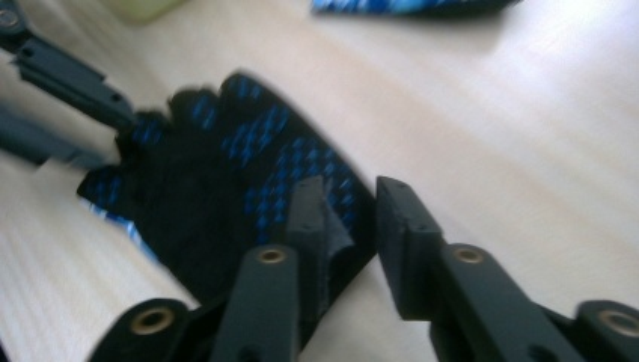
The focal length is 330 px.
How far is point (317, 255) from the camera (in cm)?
7.3
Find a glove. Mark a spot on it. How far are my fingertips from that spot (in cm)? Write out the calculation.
Where the fingertips would meet: pixel (344, 200), depth ≈ 11.2 cm
Glove: pixel (196, 189), depth ≈ 13.6 cm
Forward = object depth − fingertip depth = 13.6 − 11.2 = 2.4 cm
Right of the fingertips ≈ -6.0 cm
Down from the fingertips ≈ -0.3 cm
Straight-line distance = √(forward² + right² + down²) = √(2.4² + (-6.0)² + (-0.3)²) = 6.5 cm
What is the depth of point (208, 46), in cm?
18.1
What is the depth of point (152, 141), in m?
0.147
